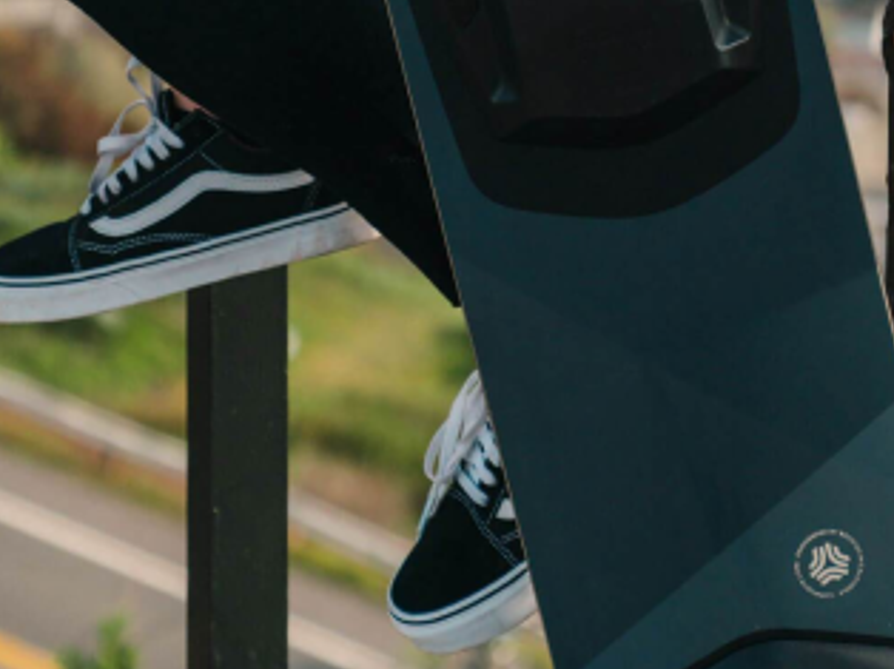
Question: How far is the black and white sneaker at <163, 220> located from the white sneaker sole at <163, 271> in meters?
Answer: Somewhere around 0.03 m.

Question: How far does the camera sit from the shoelace at <132, 143> in meters?
Answer: Looks like 1.62 m.

Question: How far away from the viewer does the white sneaker sole at <163, 271> sit in meters?
Answer: The camera is 1.55 m from the white sneaker sole at <163, 271>.

Question: Give me the range from the camera to the black and white sneaker at <163, 220>. Give it in meters.
Answer: Somewhere near 1.55 m.

